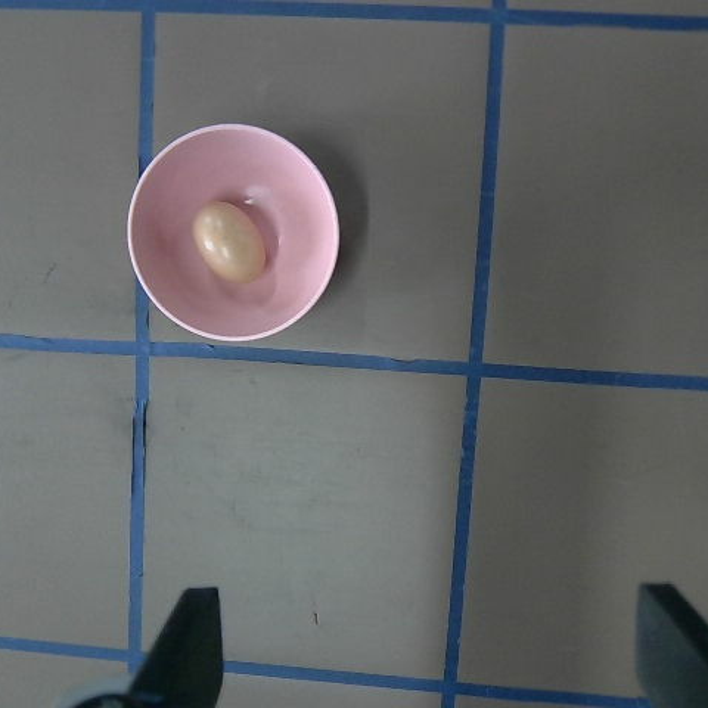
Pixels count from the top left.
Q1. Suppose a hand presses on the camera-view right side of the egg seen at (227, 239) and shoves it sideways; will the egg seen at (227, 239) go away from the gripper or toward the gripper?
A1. Away from the gripper.

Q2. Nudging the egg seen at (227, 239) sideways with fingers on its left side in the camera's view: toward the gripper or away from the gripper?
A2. Toward the gripper.

